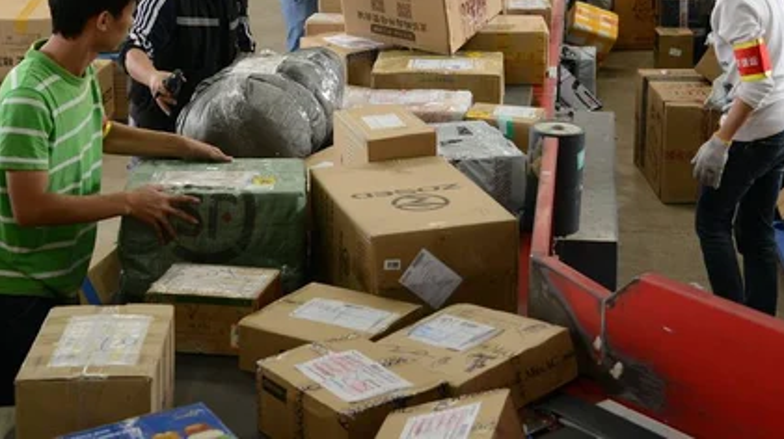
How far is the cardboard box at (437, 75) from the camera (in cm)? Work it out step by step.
Endpoints: (370, 73), (504, 77)
Physical size ≈ 39.5 cm
Size in the image = √((504 − 370)² + (77 − 73)²) = 134 px
Focal length ≈ 1260 px
Depth = focal length × physical size ÷ size in the image = 1260 × 39.5 ÷ 134 = 371.4 cm
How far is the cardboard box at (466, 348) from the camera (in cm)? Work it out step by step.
Endpoints: (378, 340), (575, 378)
Physical size ≈ 34.5 cm
Size in the image = √((575 − 378)² + (378 − 340)²) = 201 px
Depth = focal length × physical size ÷ size in the image = 1260 × 34.5 ÷ 201 = 216.3 cm
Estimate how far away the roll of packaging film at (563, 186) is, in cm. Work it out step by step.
Endpoints: (563, 121), (555, 236)
Physical size ≈ 27.7 cm
Size in the image = √((563 − 555)² + (236 − 121)²) = 115 px
Depth = focal length × physical size ÷ size in the image = 1260 × 27.7 ÷ 115 = 303.5 cm
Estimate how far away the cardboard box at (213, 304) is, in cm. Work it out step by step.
Endpoints: (145, 295), (281, 295)
Physical size ≈ 25.9 cm
Size in the image = 281 − 145 = 136 px
Depth = focal length × physical size ÷ size in the image = 1260 × 25.9 ÷ 136 = 240.0 cm
